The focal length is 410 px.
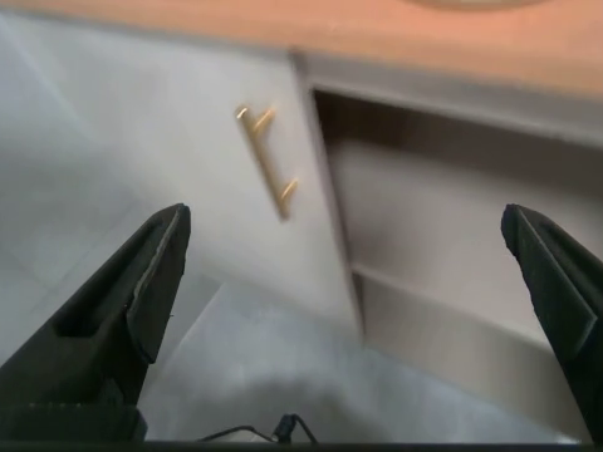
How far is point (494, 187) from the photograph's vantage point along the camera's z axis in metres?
0.61

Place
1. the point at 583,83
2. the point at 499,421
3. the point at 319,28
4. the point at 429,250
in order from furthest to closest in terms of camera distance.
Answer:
1. the point at 499,421
2. the point at 429,250
3. the point at 319,28
4. the point at 583,83

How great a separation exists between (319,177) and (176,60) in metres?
0.17

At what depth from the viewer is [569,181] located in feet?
1.93

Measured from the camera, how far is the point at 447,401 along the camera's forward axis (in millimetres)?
819

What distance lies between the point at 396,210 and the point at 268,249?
204 millimetres

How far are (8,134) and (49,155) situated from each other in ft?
0.20

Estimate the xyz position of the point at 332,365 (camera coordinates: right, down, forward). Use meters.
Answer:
(0.068, 0.310, 0.911)

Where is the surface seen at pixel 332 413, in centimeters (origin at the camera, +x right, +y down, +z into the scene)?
(6.4, 39.2, 85.6)

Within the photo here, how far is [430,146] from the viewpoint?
26.85 inches

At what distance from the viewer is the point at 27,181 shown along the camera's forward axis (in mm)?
599

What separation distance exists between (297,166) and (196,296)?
0.69 meters

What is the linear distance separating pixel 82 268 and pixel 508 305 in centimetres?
67.6

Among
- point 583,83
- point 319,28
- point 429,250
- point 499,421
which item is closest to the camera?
point 583,83

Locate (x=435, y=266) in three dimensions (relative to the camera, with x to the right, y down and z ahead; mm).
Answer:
(181, 55, 551)

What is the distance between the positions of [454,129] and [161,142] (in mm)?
471

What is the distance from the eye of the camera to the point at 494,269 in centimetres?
53.1

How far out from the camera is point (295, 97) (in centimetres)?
33.6

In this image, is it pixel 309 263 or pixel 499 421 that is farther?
pixel 499 421

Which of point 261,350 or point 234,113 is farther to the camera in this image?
point 261,350

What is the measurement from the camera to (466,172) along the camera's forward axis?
0.64 metres

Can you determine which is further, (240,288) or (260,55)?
(240,288)

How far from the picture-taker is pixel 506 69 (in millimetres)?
209
